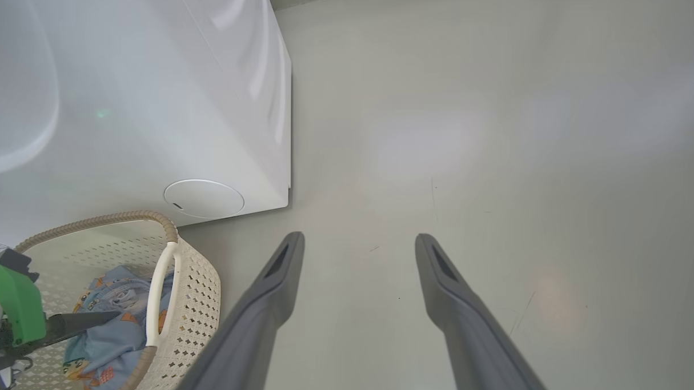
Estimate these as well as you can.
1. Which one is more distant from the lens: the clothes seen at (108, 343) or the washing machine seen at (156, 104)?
Of the clothes seen at (108, 343) and the washing machine seen at (156, 104), the more remote from the camera is the clothes.
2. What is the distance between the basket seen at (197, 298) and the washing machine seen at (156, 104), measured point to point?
A straight line from the basket seen at (197, 298) to the washing machine seen at (156, 104) would be 21.8 cm long.
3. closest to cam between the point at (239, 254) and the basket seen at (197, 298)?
Comparing how far the point at (239, 254) and the basket seen at (197, 298) are from the camera, the nearer is the basket seen at (197, 298).
